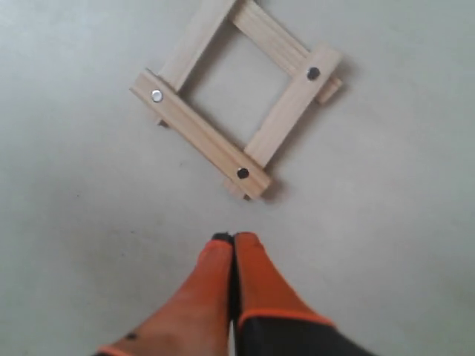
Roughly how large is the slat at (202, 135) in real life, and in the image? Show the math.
Physical size: about 10.9 cm
Edge pixels: (138, 77), (263, 190)
Size in pixels = sqrt((263 - 138)^2 + (190 - 77)^2) = 169 px
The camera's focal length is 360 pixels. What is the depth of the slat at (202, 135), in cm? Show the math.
Depth = focal length * physical size / size in pixels = 360 * 10.9 / 169 = 23.2 cm
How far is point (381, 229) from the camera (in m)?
0.237
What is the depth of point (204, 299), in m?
0.077
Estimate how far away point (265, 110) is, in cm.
23.7
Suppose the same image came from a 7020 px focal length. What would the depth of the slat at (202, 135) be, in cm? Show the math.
Depth = focal length * physical size / size in pixels = 7020 * 10.9 / 169 = 452.8 cm
